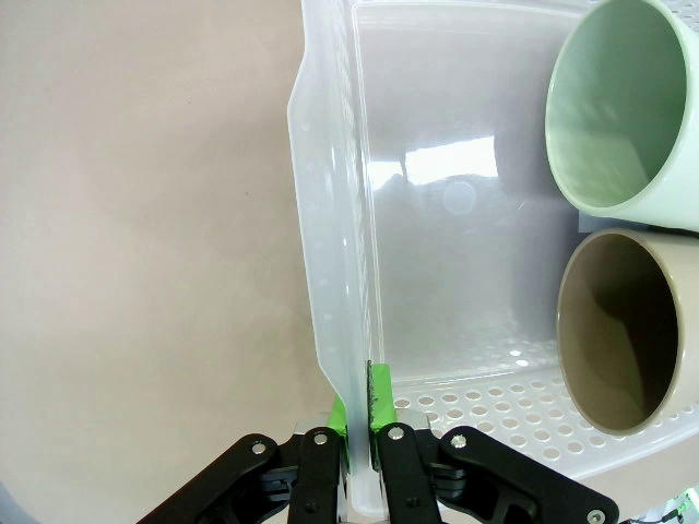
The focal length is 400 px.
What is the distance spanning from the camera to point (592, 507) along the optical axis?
0.217ft

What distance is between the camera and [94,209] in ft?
0.592

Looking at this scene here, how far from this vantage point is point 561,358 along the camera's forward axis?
16.4cm

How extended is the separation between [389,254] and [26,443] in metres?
0.356

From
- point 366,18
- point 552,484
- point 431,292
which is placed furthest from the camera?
point 431,292

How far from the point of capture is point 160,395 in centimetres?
21.2

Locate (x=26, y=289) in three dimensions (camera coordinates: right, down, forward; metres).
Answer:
(-0.210, 0.014, 0.197)

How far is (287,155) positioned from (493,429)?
0.499 feet

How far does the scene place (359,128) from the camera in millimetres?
164

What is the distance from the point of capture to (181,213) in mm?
180

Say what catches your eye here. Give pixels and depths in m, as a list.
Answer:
- mint cup [629, 109]: 0.137 m

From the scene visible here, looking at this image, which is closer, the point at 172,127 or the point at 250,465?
the point at 250,465

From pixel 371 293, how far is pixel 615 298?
12.2 cm

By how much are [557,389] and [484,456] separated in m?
0.113

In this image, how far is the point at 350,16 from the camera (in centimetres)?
14.9

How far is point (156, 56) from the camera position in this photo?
0.515 ft

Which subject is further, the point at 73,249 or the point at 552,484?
the point at 73,249

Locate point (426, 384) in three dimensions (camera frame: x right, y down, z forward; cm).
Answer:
(3.9, 5.9, 19.3)
